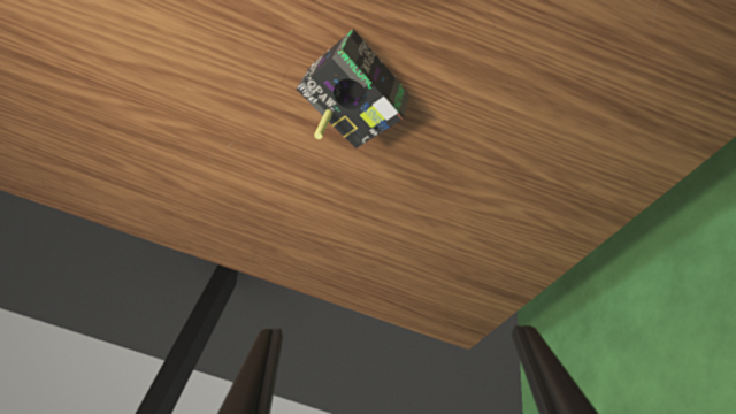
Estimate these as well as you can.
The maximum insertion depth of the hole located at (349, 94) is 0.024 m.
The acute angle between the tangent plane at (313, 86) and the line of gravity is 90 degrees.
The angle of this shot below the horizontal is 43 degrees.
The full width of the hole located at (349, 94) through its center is 0.034 m.
